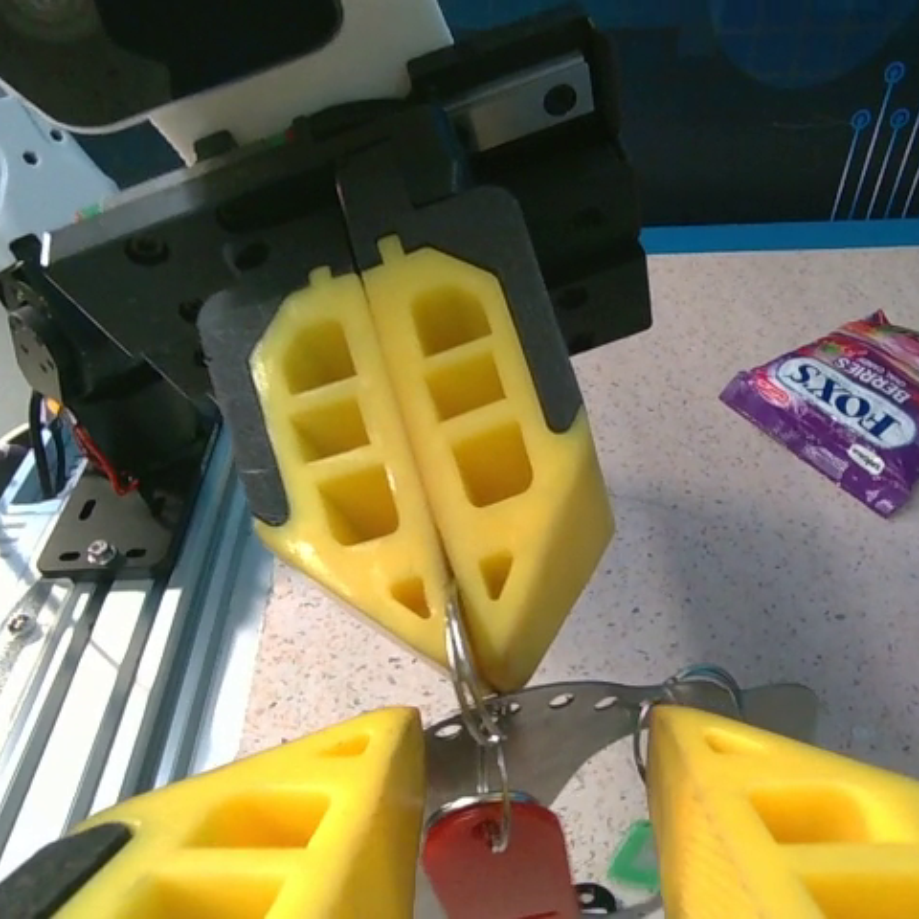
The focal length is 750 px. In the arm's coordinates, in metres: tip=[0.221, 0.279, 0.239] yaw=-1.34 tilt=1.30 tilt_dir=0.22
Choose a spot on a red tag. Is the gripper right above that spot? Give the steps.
Red tag: pixel (494, 851)
Going straight down, the gripper lands at: (532, 816)
Gap right in the image ≈ -0.006 m
Gap up in the image ≈ -0.002 m
Image right, in the arm's axes = (cos(yaw), sin(yaw)) = (cos(-1.34), sin(-1.34)) = (0.229, -0.973)
Image up, in the arm's axes = (-sin(yaw), cos(yaw)) = (0.973, 0.229)
Move = gap right · image right + gap up · image up = -0.006 · (0.229, -0.973) + (-0.002) · (0.973, 0.229) = (-0.003, 0.005) m
New position = tip + move = (0.221, 0.279) + (-0.003, 0.005) = (0.218, 0.284) m
Length of the move = √((-0.003)² + 0.005²) = 0.006 m
Lined up (within 0.02 m)? 0.006 < 0.02, so yes
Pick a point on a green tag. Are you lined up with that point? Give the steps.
Green tag: pixel (628, 851)
Going straight down, the gripper lands at: (532, 816)
Gap right in the image ≈ 0.044 m
Gap up in the image ≈ 0.073 m (measured parallel to the ground, though from here the point appears below the landing spot)
Image right, in the arm's axes = (cos(yaw), sin(yaw)) = (cos(-1.34), sin(-1.34)) = (0.229, -0.973)
Image up, in the arm's axes = (-sin(yaw), cos(yaw)) = (0.973, 0.229)
Move = gap right · image right + gap up · image up = 0.044 · (0.229, -0.973) + 0.073 · (0.973, 0.229) = (0.081, -0.026) m
New position = tip + move = (0.221, 0.279) + (0.081, -0.026) = (0.302, 0.253) m
Length of the move = √(0.081² + (-0.026)²) = 0.085 m
Lined up (within 0.02 m)? 0.085 ≥ 0.02, so no
